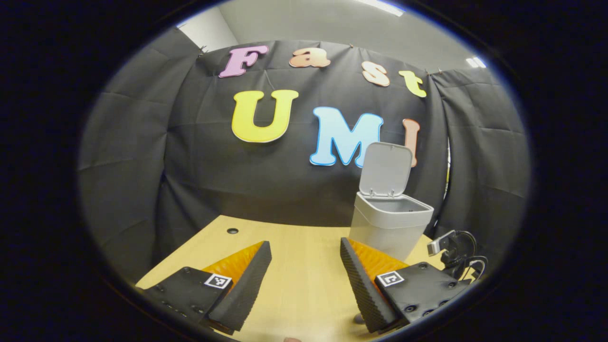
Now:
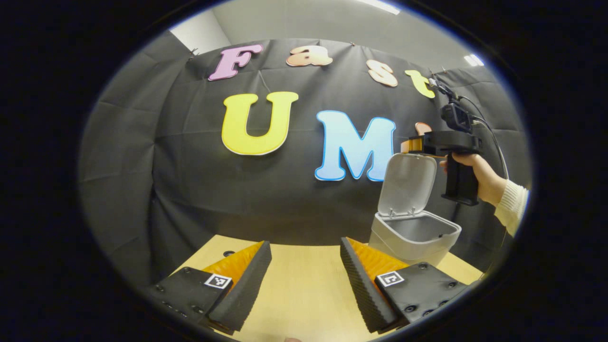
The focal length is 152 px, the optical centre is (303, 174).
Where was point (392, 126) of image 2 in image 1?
[380, 121]
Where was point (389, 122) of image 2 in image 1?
[377, 118]
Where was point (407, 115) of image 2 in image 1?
[396, 112]
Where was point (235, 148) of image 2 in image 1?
[243, 137]
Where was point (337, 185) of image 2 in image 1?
[329, 169]
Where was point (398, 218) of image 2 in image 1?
[378, 198]
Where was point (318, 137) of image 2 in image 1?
[314, 128]
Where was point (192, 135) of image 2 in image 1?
[204, 124]
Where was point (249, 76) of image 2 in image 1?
[255, 74]
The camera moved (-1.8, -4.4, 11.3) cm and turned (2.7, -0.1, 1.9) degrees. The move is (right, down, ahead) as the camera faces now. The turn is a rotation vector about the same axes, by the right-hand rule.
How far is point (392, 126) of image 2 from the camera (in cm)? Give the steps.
Match in image 1: (380, 121)
Lens distortion: too large to triangulate
Depth by eye ≈ 63.0 cm
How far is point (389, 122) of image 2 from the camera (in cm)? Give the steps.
Match in image 1: (377, 118)
Lens distortion: too large to triangulate
Depth by eye ≈ 62.6 cm
